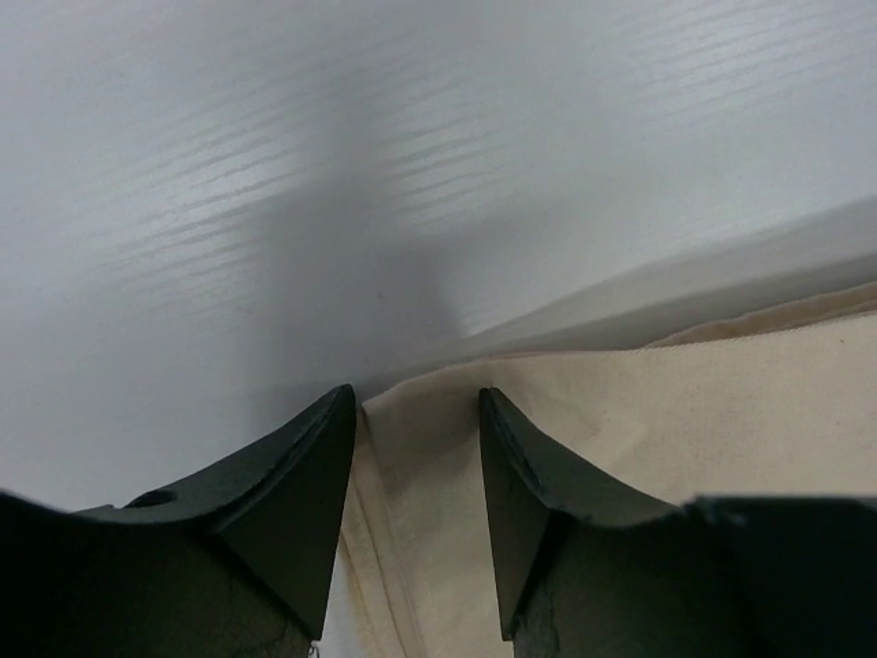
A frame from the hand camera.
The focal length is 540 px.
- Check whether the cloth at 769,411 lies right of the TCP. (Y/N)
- Y
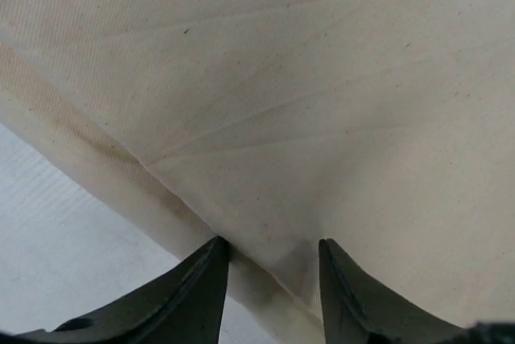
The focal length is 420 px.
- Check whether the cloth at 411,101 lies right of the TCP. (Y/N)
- Y
